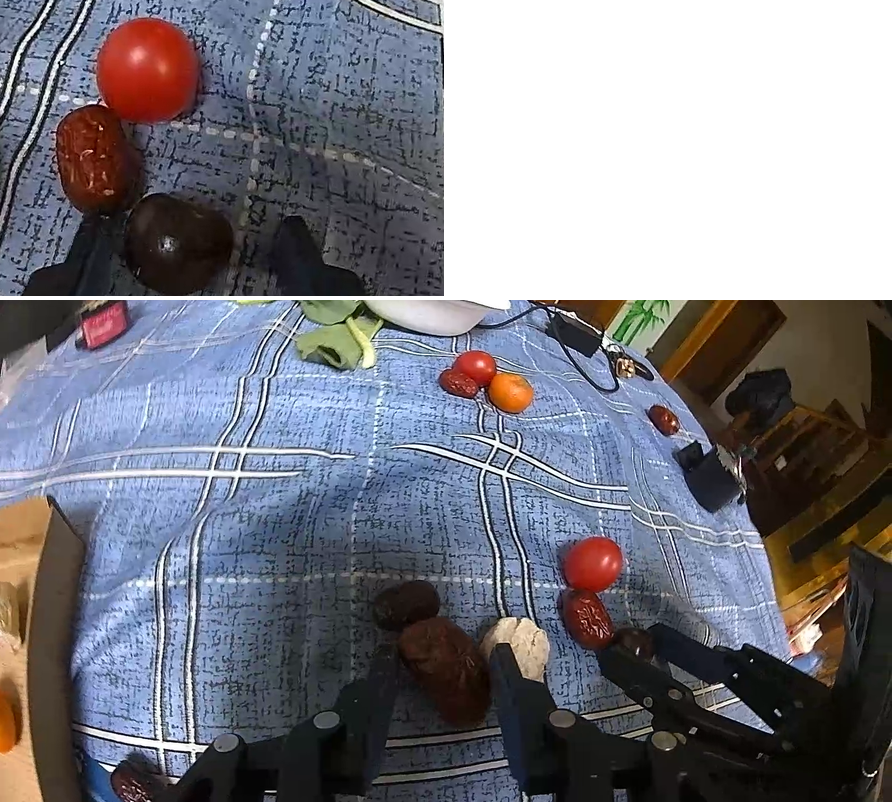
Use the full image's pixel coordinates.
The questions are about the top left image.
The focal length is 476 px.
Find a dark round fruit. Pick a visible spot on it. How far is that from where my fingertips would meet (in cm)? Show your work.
Where the fingertips would meet: pixel (193, 234), depth ≈ 12.9 cm
Dark round fruit: pixel (179, 242), depth ≈ 11.0 cm
Forward = object depth − fingertip depth = 11.0 − 12.9 = -1.9 cm
Right of the fingertips ≈ -0.3 cm
Down from the fingertips ≈ -0.3 cm
Straight-line distance = √(forward² + right² + down²) = √((-1.9)² + (-0.3)² + (-0.3)²) = 1.9 cm
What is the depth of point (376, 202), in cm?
11.5
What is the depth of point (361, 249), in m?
0.119
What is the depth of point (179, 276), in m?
0.111
